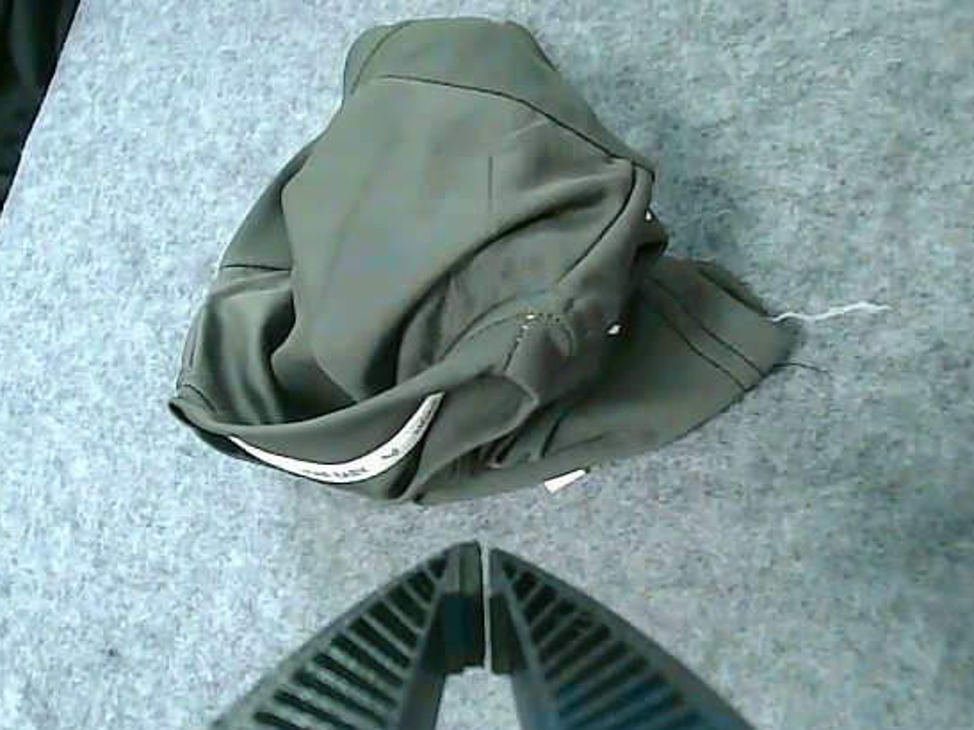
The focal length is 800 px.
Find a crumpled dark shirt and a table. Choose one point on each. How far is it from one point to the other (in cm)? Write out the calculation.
Crumpled dark shirt: at (444, 267), depth ~ 19.4 cm
Table: at (923, 536), depth ~ 21.2 cm
Gap across the image ~ 14.1 cm
Depth gap = 21.2 - 19.4 = 1.8 cm
Total distance = sqrt(gap across the image**2 + depth gap**2) = sqrt(14.1**2 + 1.8**2) = 14.2 cm
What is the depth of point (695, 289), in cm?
23.3
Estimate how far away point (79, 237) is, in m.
0.367
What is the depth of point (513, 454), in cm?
24.4
